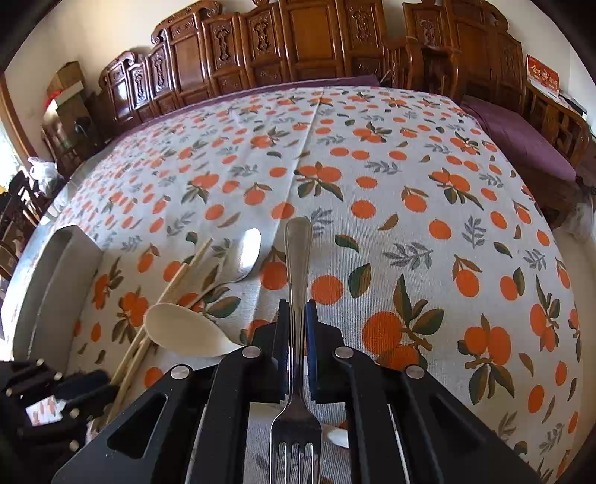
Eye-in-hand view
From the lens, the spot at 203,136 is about 347 mm away.
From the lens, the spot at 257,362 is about 75 mm away.
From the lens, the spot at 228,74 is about 907 mm away.
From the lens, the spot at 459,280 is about 132 mm away.
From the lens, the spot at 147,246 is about 203 mm away.
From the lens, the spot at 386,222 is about 171 mm away.
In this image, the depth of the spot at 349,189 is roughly 200 mm.
